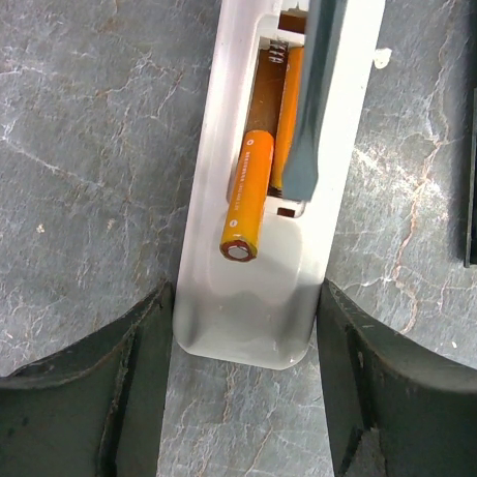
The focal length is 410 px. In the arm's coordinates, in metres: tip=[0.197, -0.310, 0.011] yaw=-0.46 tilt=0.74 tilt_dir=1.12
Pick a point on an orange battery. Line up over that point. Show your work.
Orange battery: at (240, 230)
Going straight down, the gripper lands at: (246, 294)
Error right in the picture ≈ 0.000 m
Error up in the picture ≈ 0.028 m
Picture right, in the arm's axes = (cos(yaw), sin(yaw)) = (cos(-0.46), sin(-0.46)) = (0.896, -0.444)
Picture up, in the arm's axes = (-sin(yaw), cos(yaw)) = (0.444, 0.896)
Move = error right · picture right + error up · picture up = 0.000 · (0.896, -0.444) + 0.028 · (0.444, 0.896) = (0.012, 0.025) m
Goal = tip + move = (0.197, -0.310) + (0.012, 0.025) = (0.209, -0.285) m
Length of the move = √(0.012² + 0.025²) = 0.028 m
Lined up already (within 0.02 m)? 0.028 ≥ 0.02, so no
